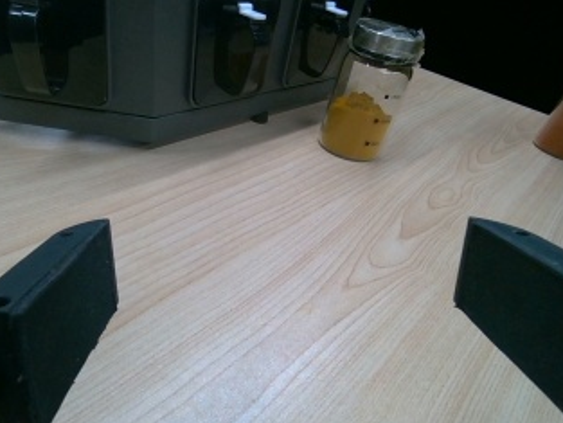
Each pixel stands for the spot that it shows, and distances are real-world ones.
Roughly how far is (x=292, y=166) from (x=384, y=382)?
0.168m

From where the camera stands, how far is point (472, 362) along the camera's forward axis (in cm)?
17.9

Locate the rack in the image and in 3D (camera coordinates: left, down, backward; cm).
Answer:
(132,60), at (8.7, -8.8, -22.1)

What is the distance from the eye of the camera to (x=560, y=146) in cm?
40.9

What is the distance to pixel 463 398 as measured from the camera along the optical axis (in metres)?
0.163

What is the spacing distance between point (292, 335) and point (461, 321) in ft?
0.288

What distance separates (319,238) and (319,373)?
8.6 cm

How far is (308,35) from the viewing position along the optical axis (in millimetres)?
318

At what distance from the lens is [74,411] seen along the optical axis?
0.122m

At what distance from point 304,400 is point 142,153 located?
0.189m

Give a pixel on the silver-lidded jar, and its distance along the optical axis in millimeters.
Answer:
(369, 90), 282 millimeters

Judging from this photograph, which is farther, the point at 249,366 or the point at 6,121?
the point at 6,121

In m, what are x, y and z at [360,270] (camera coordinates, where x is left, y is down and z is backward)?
(-0.041, 0.031, -0.212)

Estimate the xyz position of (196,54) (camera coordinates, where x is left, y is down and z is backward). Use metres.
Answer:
(0.054, -0.099, -0.243)

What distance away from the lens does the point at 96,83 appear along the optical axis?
224 mm

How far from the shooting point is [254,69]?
10.38 inches

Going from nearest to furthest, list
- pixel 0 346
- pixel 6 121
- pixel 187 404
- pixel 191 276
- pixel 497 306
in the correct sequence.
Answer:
1. pixel 0 346
2. pixel 497 306
3. pixel 187 404
4. pixel 191 276
5. pixel 6 121

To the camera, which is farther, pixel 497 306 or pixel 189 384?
pixel 189 384

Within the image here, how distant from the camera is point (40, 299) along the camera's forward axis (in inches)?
2.41
